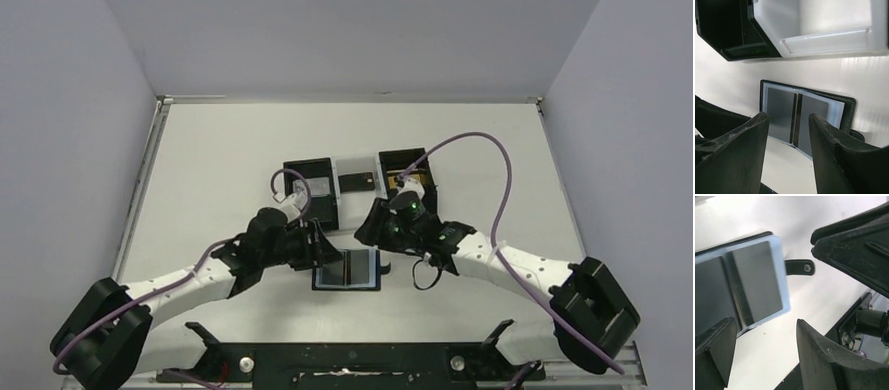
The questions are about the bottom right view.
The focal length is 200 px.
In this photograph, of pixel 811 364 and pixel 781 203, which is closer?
pixel 811 364

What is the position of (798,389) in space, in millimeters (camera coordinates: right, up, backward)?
(11, -168, -336)

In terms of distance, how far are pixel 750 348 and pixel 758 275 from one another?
0.302 feet

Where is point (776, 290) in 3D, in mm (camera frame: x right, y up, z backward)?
(-21, 3, -251)

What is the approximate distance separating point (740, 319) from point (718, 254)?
7.4cm

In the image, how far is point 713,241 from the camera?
0.613 feet

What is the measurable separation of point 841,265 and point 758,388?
0.204m

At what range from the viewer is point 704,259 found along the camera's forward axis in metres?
0.177

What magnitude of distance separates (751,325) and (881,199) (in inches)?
20.73

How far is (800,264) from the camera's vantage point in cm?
25.6

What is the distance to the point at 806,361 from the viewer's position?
0.099m

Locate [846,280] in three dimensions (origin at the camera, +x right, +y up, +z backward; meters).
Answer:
(0.116, 0.026, -0.438)

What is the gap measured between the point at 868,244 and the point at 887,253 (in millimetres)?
14

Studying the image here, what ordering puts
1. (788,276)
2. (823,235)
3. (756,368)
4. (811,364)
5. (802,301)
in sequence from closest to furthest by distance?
(811,364)
(823,235)
(756,368)
(788,276)
(802,301)

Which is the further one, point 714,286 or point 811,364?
point 714,286

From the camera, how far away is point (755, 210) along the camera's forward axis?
0.737ft

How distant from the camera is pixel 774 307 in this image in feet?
0.828

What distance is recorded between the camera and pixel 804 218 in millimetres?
298

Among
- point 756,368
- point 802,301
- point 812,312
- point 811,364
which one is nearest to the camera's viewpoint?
point 811,364

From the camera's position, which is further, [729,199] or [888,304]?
[888,304]

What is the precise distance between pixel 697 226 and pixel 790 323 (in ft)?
0.611

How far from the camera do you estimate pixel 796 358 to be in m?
0.322

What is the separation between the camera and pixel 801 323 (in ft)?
0.423
